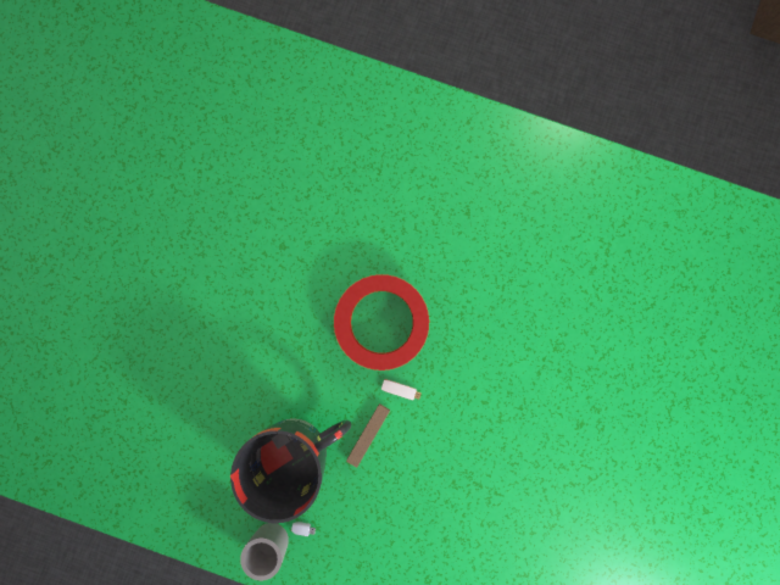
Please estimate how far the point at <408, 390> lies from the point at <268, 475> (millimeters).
198 mm
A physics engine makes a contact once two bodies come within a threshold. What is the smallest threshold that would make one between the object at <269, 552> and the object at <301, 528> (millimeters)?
7 mm
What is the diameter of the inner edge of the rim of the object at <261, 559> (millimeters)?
37 mm
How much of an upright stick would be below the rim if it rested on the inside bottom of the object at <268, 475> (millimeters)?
83 mm
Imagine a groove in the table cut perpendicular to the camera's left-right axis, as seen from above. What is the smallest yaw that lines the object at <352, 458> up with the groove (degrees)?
31 deg
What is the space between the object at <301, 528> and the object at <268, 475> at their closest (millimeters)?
40 mm
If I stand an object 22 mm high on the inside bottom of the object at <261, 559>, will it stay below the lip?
yep
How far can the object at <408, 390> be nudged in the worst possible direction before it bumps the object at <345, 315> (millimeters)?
14 mm
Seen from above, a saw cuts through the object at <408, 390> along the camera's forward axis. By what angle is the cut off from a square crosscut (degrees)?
17 deg
